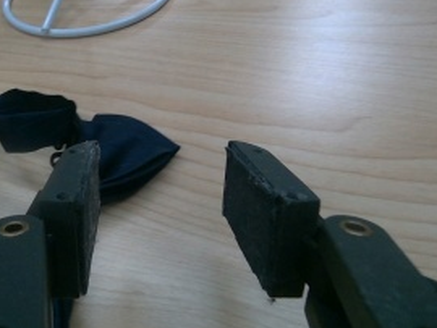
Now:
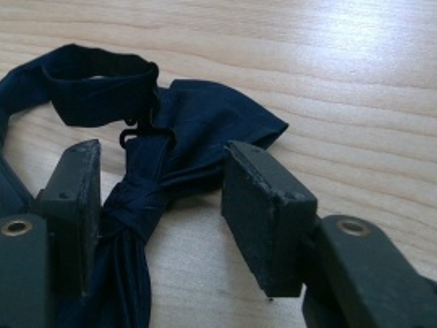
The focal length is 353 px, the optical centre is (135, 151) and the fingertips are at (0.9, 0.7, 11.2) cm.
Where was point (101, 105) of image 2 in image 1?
[32, 134]
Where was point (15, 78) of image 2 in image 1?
out of view
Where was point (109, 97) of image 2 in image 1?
[38, 128]
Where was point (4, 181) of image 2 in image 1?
out of view
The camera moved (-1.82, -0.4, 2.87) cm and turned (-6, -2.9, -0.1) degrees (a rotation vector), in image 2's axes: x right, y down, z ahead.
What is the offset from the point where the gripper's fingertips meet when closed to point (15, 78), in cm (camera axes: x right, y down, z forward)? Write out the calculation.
In image 1: out of view, so can't triangulate
Estimated depth ~ 14.2 cm
Right of the camera = (x - centre x) * depth / focal length = (15 - 135) * 14.2 / 353 = -4.8 cm
Down from the camera = (y - centre y) * depth / focal length = (78 - 151) * 14.2 / 353 = -2.9 cm
Offset = (right, down, depth) - fingertips = (-4.8, -2.9, 14.2) - (0.9, 0.7, 11.2) = (-5.7, -3.6, 3.0) cm
Between the fingers? no
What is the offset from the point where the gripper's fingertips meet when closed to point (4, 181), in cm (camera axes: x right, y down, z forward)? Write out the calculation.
In image 1: out of view, so can't triangulate
Estimated depth ~ 10.8 cm
Right of the camera = (x - centre x) * depth / focal length = (4 - 135) * 10.8 / 353 = -4.0 cm
Down from the camera = (y - centre y) * depth / focal length = (181 - 151) * 10.8 / 353 = 0.9 cm
Offset = (right, down, depth) - fingertips = (-4.0, 0.9, 10.8) - (0.9, 0.7, 11.2) = (-4.9, 0.2, -0.4) cm
Between the fingers? maybe
